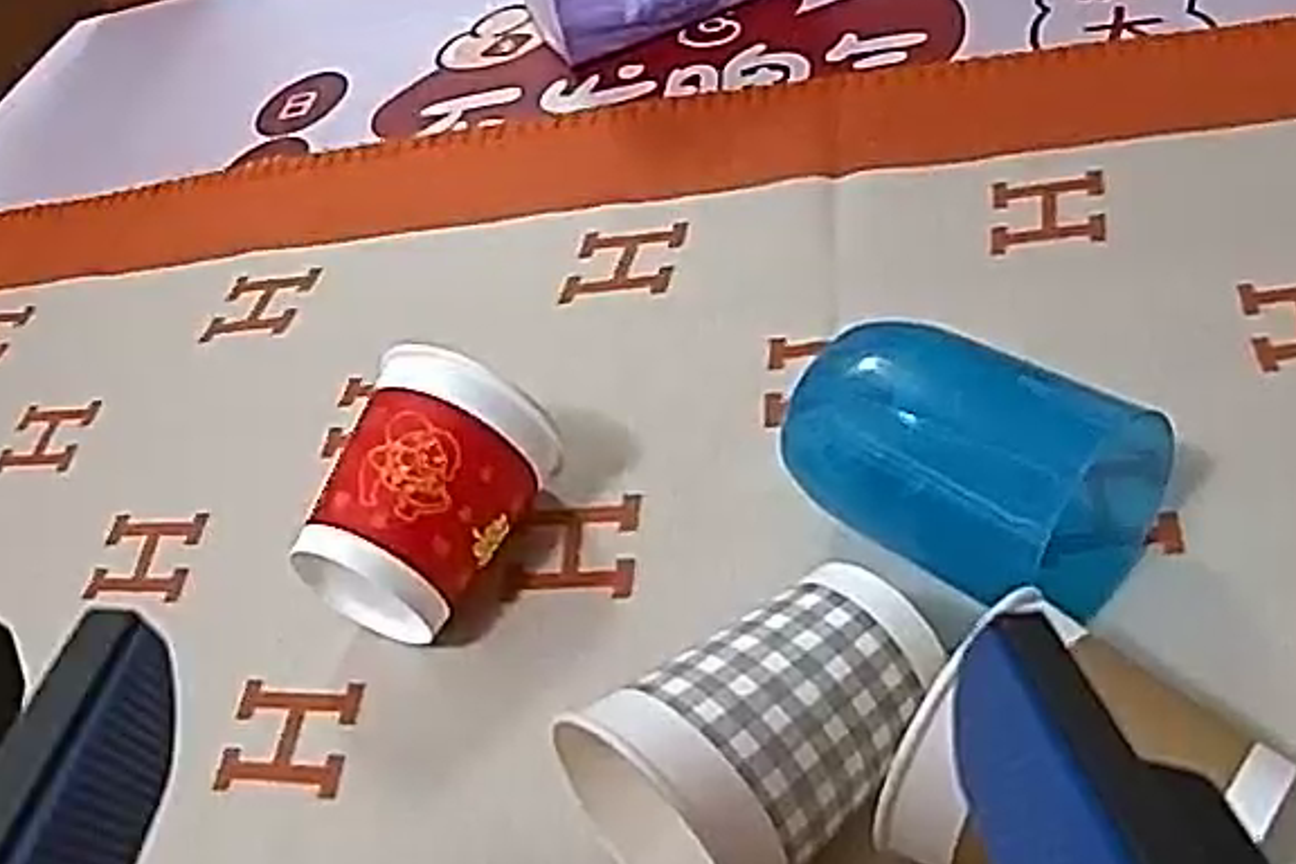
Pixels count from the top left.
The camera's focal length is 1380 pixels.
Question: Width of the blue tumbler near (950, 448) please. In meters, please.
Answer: The blue tumbler near (950, 448): about 0.064 meters.

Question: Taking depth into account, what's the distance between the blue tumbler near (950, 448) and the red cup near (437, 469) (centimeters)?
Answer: About 15.4 centimeters.

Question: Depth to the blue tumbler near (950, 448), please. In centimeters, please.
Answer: Maybe 36.4 centimeters.

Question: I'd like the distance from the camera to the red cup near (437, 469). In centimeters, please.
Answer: About 41.8 centimeters from the camera.

